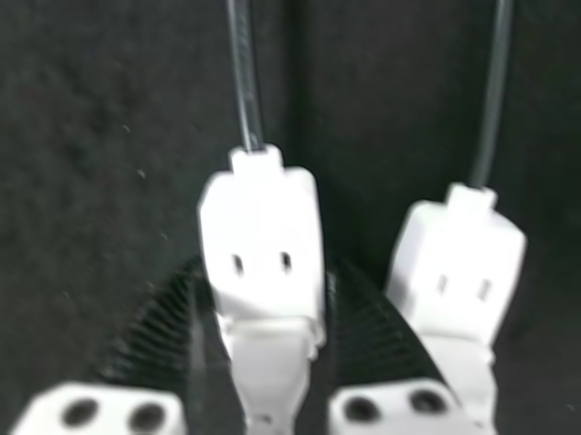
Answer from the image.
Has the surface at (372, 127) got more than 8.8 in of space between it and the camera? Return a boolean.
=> false
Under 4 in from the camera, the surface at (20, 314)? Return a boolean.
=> false
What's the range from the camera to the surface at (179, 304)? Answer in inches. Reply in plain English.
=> 4.0 in, roughly.
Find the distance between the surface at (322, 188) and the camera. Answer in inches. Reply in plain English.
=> The depth is 4.9 in.
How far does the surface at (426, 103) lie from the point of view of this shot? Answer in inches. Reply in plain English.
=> Maybe 4.6 in.
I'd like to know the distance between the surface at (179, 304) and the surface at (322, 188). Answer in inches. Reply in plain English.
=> ~2.1 in
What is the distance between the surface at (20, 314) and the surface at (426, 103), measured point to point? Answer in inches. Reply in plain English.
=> ~5.7 in
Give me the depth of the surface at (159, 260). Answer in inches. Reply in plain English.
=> 5.1 in, roughly.
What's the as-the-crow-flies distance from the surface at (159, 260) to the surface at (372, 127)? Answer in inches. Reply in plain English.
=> roughly 3.0 in
